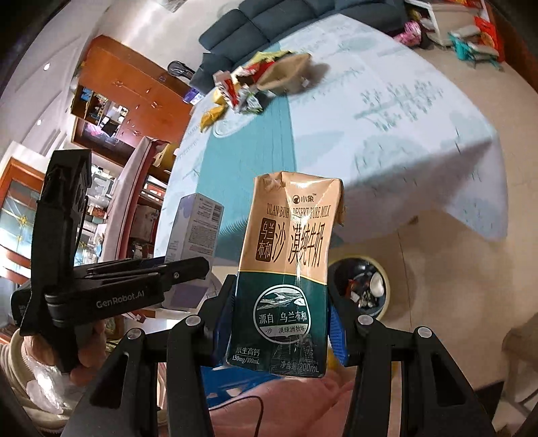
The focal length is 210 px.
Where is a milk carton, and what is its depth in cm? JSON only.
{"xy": [289, 269], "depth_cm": 9.6}
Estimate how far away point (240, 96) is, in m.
0.357
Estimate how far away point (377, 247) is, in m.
0.766
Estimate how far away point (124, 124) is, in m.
2.087
